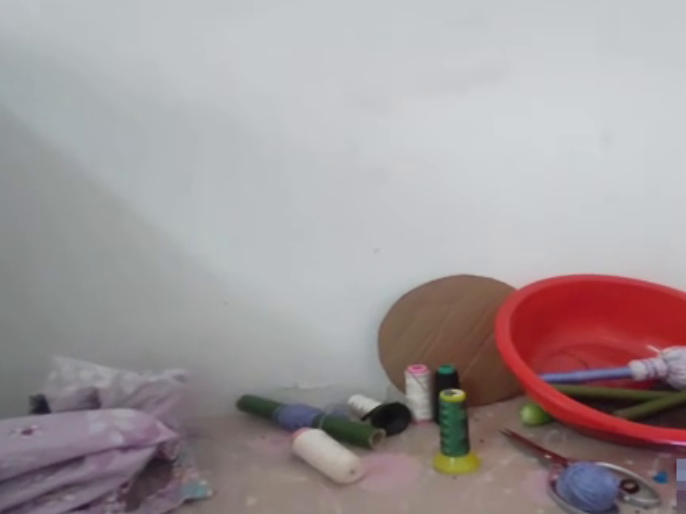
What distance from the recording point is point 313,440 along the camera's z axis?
0.612 metres

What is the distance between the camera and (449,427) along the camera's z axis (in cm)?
55.9

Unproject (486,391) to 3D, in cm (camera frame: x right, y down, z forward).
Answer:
(24.2, 30.5, 78.7)

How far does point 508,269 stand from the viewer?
31.66 inches

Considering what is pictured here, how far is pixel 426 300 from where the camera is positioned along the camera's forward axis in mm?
774

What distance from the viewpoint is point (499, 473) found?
1.746 feet

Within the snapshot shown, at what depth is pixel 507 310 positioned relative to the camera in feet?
2.124

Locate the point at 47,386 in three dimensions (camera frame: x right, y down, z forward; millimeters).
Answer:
(-319, 191, 582)

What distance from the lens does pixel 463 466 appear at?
21.98 inches

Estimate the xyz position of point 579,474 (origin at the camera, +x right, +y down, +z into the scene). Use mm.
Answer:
(234, 287, 431)

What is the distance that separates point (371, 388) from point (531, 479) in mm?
337

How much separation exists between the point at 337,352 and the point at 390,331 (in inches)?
4.48

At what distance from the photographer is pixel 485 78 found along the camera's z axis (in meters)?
0.840

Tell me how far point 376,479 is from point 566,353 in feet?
1.422

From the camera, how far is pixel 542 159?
2.718 ft
